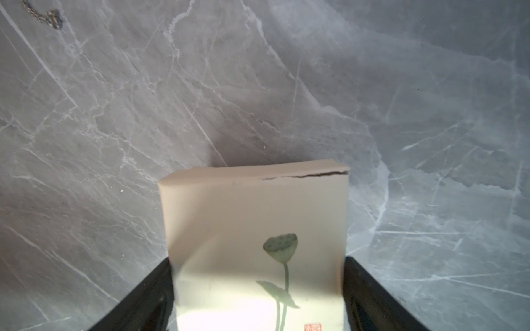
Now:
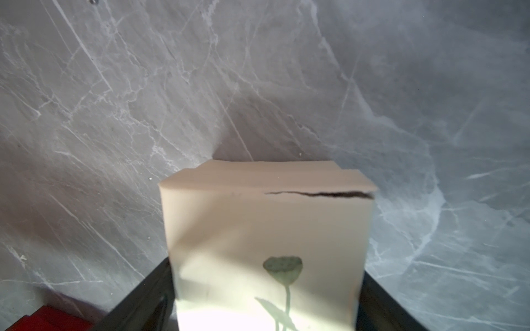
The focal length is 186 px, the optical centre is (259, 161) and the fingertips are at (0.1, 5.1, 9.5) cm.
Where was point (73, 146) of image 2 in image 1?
[34, 169]
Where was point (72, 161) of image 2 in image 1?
[34, 184]
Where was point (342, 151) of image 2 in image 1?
[300, 140]
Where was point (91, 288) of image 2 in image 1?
[57, 328]
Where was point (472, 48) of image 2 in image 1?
[383, 46]
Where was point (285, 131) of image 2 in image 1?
[248, 128]
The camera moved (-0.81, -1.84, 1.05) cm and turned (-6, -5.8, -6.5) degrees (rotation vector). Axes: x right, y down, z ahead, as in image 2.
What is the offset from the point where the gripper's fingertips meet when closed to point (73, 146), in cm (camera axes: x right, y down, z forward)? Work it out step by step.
Match in image 1: (34, 169)
Lens distortion: small, but non-square pixels can throw off triangulation
Depth: about 14.8 cm
Right of the camera = (x - centre x) * depth / focal length = (73 - 259) * 14.8 / 186 = -14.8 cm
Down from the camera = (y - centre y) * depth / focal length = (146 - 161) * 14.8 / 186 = -1.2 cm
Offset = (right, down, depth) - fingertips = (-14.8, -1.2, 14.8) - (0.1, 5.1, 9.5) = (-14.9, -6.3, 5.3) cm
If I closed now, would that point be between the fingertips? no
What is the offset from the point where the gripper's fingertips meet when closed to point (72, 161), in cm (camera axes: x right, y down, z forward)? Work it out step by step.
Match in image 1: (34, 184)
Lens distortion: small
Without the rotation = (34, 184) rotated by (6, 5.8, 6.5) degrees = (76, 141)
Shift in y = 141 - 161 = -20 px
Pixels from centre = 141 - 161 = -20 px
Depth = (focal length * move down - pixels from centre * move ahead) / shift = (186 * (-1.84) - (-20) * 1.05) / (-20) = (-342.24 - (-21)) / (-20) = -321.24 / (-20) = 16.1 cm
Right of the camera = (x - centre x) * depth / focal length = (72 - 259) * 16.1 / 186 = -16.2 cm
Down from the camera = (y - centre y) * depth / focal length = (161 - 161) * 16.1 / 186 = 0.0 cm
Offset = (right, down, depth) - fingertips = (-16.2, 0.0, 16.1) - (0.1, 5.1, 9.5) = (-16.3, -5.1, 6.6) cm
If I closed now, would that point be between the fingertips? no
